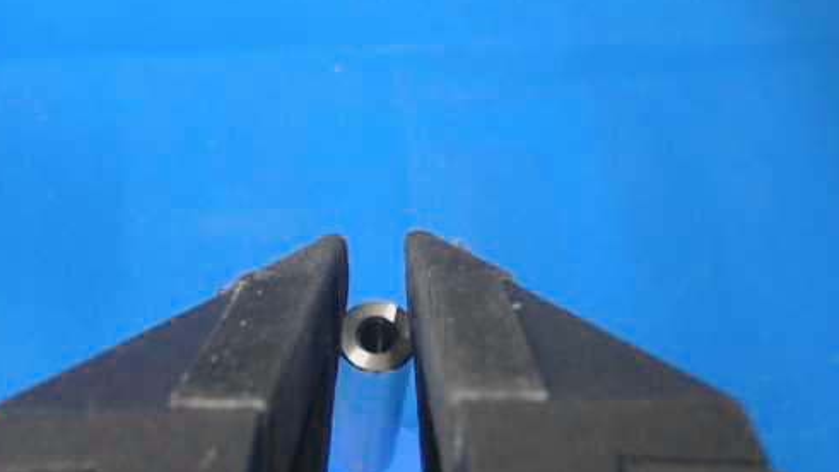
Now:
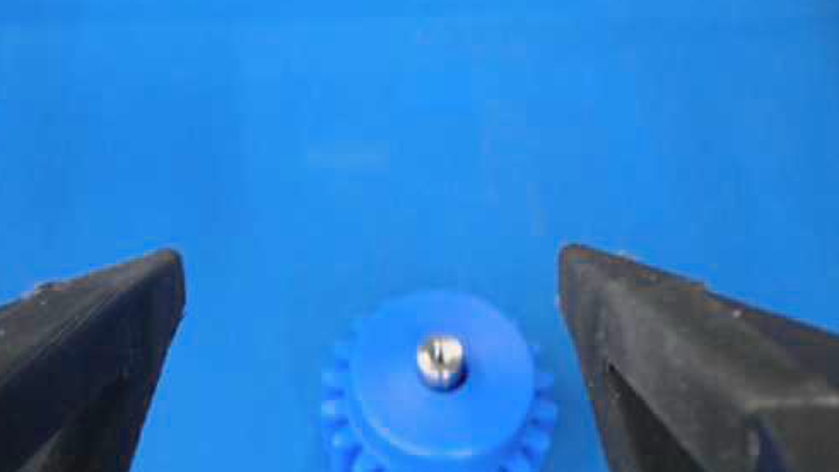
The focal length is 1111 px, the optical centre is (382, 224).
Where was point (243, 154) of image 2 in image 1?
[119, 231]
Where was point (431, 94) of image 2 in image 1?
[347, 152]
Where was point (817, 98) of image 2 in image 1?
[798, 150]
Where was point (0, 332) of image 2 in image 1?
on the gripper
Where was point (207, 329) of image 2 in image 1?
hidden
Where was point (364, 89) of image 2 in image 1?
[267, 147]
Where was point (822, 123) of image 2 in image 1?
[805, 182]
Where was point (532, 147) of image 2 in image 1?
[467, 217]
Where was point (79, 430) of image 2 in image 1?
on the gripper
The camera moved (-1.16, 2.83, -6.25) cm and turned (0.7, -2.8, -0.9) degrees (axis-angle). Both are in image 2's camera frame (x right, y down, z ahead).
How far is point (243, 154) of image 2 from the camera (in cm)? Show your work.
Same point in image 1: (119, 231)
Lens distortion: small
Corrected for the turn = (119, 231) rotated by (-0.7, 2.8, 0.9) degrees = (176, 241)
Disparity in y = 241 - 154 = 87 px
Pixels from centre = 241 - 224 = 17 px
Depth = (focal length * move down - pixels from centre * move ahead) / disparity = (1111 * 2.83 - 17 * (-6.25)) / 87 = (3144.13 - (-106.25)) / 87 = 3250.38 / 87 = 37.4 cm
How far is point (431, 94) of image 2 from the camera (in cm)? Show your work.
Same point in image 1: (347, 152)
Lens distortion: small
Corrected for the turn = (347, 152) rotated by (-0.7, 2.8, 0.9) degrees = (402, 166)
Disparity in y = 166 - 94 = 72 px
Pixels from centre = 166 - 224 = -58 px
Depth = (focal length * move down - pixels from centre * move ahead) / disparity = (1111 * 2.83 - (-58) * (-6.25)) / 72 = (3144.13 - 362.5) / 72 = 2781.63 / 72 = 38.6 cm
